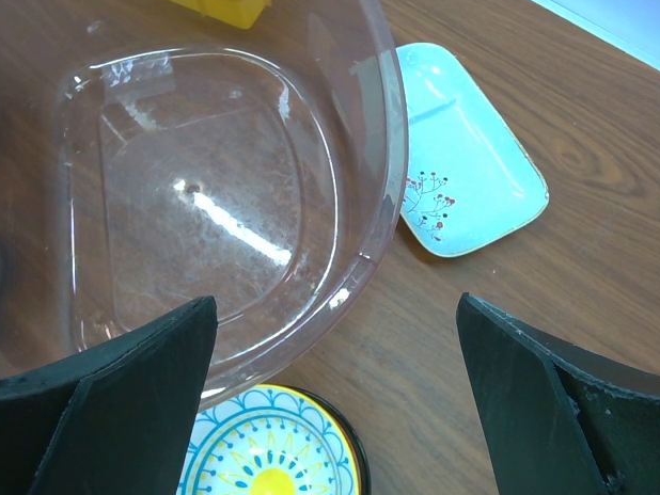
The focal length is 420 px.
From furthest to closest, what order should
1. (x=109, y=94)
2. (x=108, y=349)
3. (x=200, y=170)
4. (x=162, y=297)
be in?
(x=109, y=94)
(x=200, y=170)
(x=162, y=297)
(x=108, y=349)

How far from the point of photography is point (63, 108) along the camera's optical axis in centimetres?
44.0

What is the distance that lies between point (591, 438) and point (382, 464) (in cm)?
29.5

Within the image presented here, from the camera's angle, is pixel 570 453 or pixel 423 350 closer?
pixel 570 453

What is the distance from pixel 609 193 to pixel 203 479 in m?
0.43

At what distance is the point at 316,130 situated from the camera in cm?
42.1

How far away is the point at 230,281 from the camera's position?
0.38m

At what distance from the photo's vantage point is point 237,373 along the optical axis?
0.21 m

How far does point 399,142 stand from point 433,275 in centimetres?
17.2

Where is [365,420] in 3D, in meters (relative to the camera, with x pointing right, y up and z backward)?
(0.029, -0.142, -0.340)

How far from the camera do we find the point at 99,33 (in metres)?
0.47

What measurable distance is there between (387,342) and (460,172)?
17.6cm

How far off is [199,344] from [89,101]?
41.7cm

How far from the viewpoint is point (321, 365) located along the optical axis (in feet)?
1.16

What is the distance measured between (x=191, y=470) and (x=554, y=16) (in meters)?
0.57

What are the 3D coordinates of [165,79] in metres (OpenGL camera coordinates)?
(-0.174, 0.178, -0.448)

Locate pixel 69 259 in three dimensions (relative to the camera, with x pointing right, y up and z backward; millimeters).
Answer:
(-239, -11, -388)

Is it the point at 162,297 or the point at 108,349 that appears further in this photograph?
the point at 162,297

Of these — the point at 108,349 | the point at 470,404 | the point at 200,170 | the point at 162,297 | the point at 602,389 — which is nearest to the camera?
the point at 602,389

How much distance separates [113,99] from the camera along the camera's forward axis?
0.44 meters

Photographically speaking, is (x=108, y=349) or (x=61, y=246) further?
(x=61, y=246)

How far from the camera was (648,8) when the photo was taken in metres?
0.44

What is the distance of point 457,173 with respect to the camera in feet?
1.30
